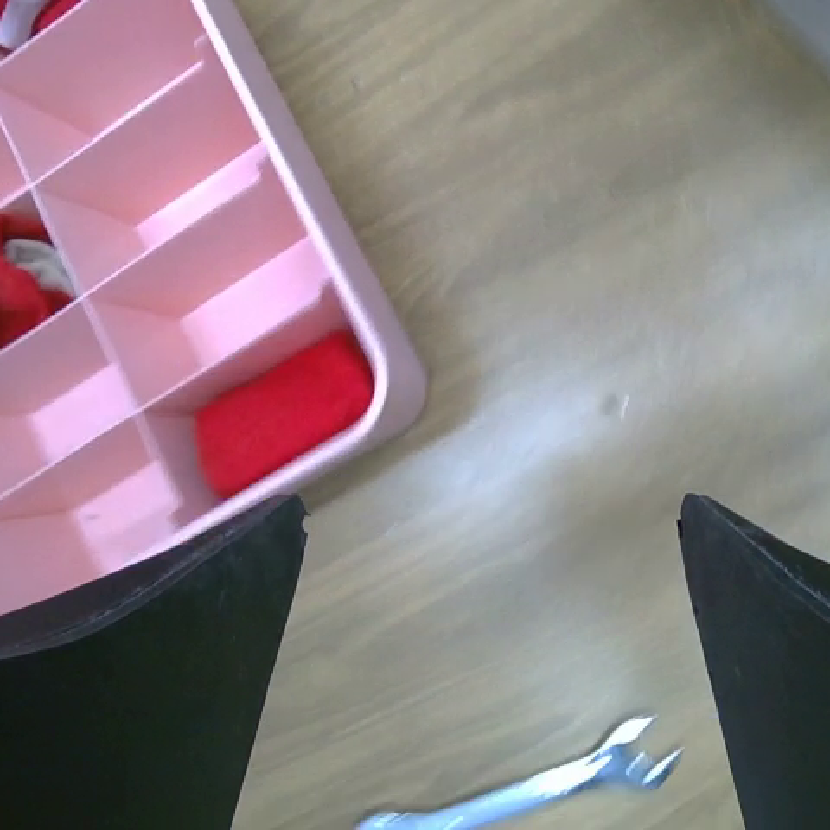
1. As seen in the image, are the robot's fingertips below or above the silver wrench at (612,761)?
Above
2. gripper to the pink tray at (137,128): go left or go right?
Left
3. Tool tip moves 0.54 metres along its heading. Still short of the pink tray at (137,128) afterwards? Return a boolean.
False
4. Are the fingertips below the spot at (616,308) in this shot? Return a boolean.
True
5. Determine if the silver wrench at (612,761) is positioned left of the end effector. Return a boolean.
False
